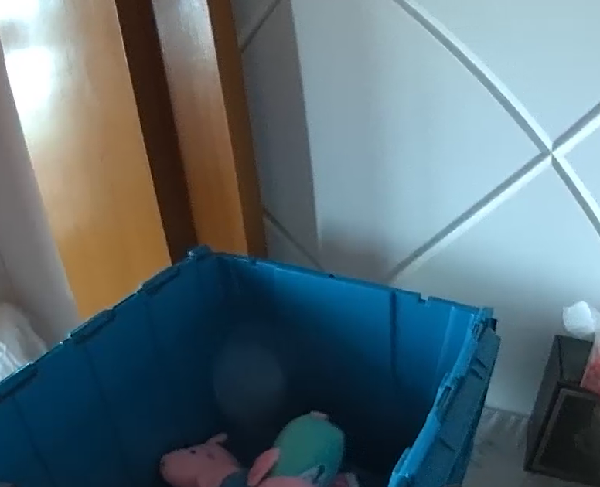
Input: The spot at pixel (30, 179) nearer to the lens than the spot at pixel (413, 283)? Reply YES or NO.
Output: NO
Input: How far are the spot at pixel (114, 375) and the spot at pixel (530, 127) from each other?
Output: about 61.7cm
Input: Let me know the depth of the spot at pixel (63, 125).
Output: about 71.1cm
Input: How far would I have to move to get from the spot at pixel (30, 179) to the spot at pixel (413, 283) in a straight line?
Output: about 101.5cm
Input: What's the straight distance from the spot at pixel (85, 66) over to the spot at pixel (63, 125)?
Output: about 12.4cm
